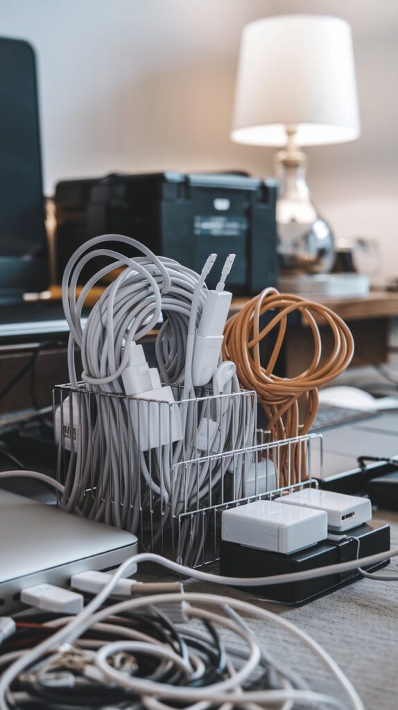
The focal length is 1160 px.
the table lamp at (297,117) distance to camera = 230.8 centimeters
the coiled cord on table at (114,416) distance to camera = 85.4 centimeters
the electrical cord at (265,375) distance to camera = 95.1 centimeters
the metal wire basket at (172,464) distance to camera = 84.1 centimeters
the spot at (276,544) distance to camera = 80.4 centimeters
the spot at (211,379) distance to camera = 87.9 centimeters
